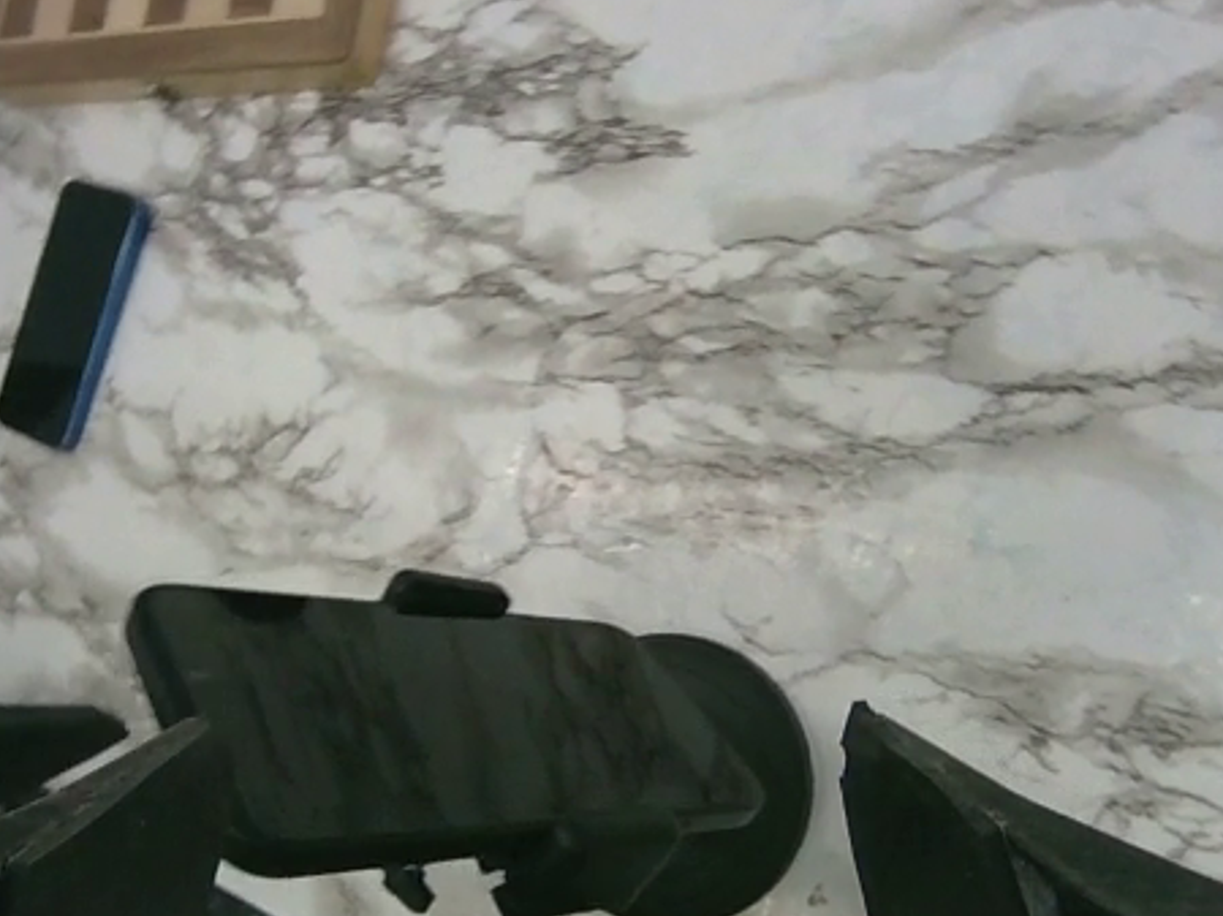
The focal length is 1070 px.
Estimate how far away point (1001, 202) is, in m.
0.385
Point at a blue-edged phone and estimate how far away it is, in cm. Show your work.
Location: (96, 235)
Endpoints: (32, 437), (111, 191)
Apparent span = √((111 − 32)² + (437 − 191)²) = 258 px
True span ≈ 14.3 cm
Depth = focal length × true span ÷ apparent span = 1070 × 14.3 ÷ 258 = 59.3 cm
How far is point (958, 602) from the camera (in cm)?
37.8
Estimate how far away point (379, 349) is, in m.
0.502
